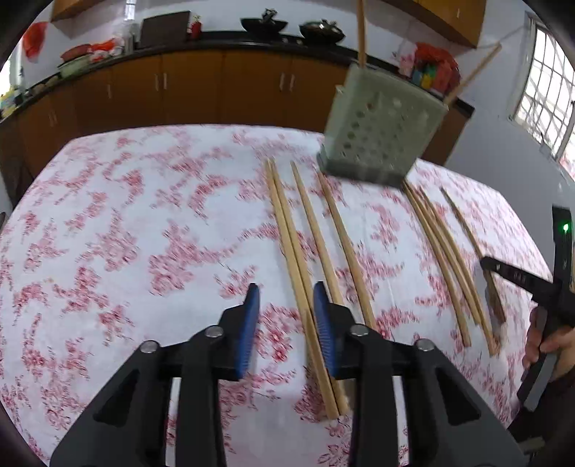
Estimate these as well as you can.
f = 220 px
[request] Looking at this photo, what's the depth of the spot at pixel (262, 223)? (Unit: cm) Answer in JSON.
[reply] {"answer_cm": 19.7}
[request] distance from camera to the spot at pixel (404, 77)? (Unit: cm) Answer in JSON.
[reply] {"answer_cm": 139.2}
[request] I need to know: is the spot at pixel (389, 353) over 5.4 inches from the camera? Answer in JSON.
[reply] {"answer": false}
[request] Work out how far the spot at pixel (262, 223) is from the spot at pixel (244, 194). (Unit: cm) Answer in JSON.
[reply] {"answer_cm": 4.3}
